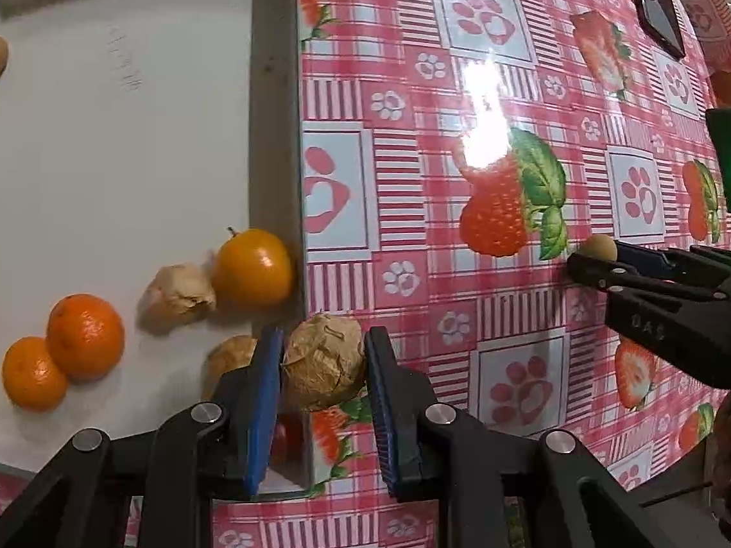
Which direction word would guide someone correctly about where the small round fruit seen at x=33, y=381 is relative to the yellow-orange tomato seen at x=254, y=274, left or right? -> left
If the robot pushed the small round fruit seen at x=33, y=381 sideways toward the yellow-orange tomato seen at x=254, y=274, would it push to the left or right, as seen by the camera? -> right
